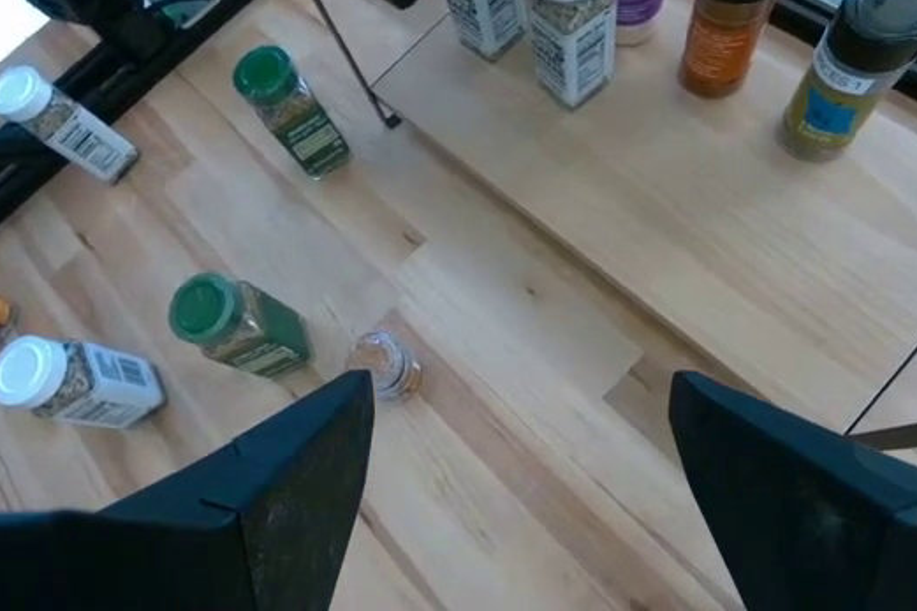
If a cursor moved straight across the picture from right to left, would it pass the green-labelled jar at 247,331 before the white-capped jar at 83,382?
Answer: yes
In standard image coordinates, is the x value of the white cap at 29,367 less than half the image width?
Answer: yes
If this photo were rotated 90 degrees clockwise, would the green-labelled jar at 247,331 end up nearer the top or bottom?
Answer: top
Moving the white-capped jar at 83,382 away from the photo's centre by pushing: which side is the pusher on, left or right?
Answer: right
